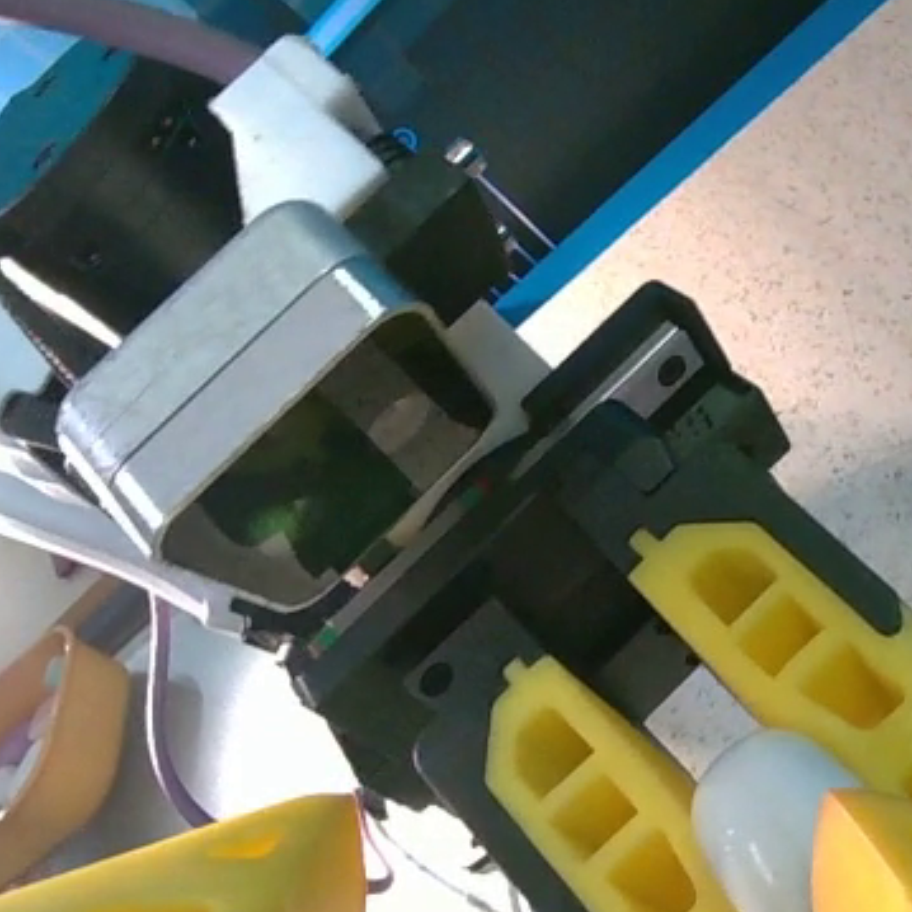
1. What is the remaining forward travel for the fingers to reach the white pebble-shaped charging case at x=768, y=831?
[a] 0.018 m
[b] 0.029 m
a
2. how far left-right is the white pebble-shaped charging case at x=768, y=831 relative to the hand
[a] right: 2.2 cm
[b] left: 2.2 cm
a
